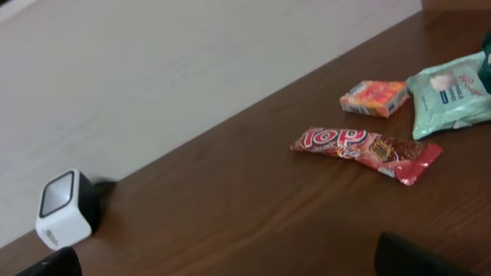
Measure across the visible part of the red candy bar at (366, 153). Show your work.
Actual span ≈ 15.8 cm
Endpoints: (297, 140), (427, 166)
Apparent span = √((427 − 297)² + (166 − 140)²) = 133 px
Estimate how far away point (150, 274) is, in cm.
35.3
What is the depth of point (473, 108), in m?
0.29
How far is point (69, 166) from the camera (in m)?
0.58
